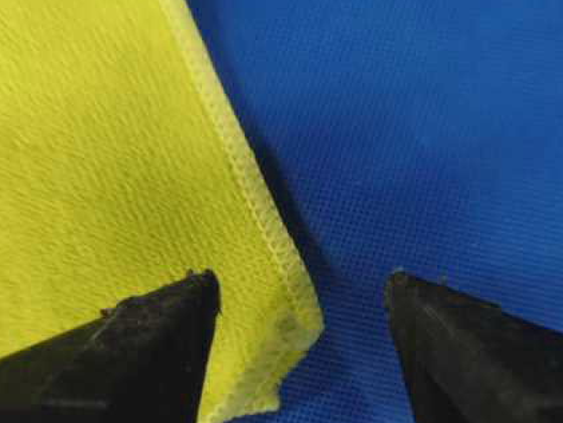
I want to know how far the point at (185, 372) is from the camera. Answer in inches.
4.9in
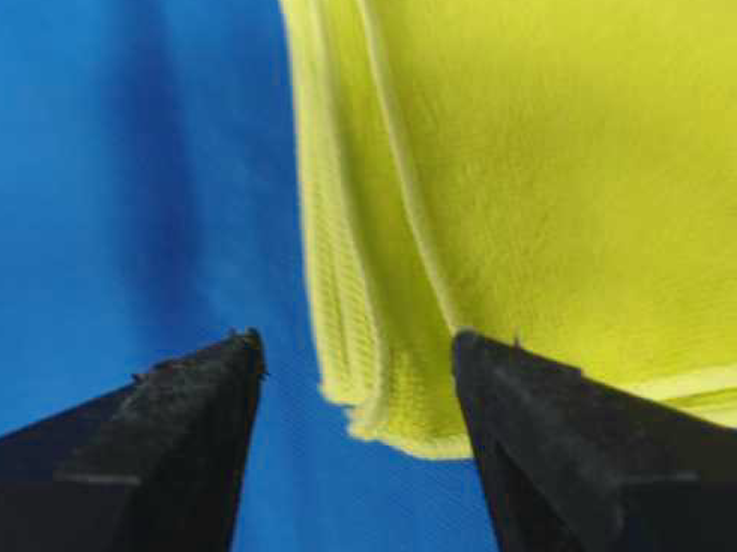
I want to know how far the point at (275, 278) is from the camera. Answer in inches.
10.4in
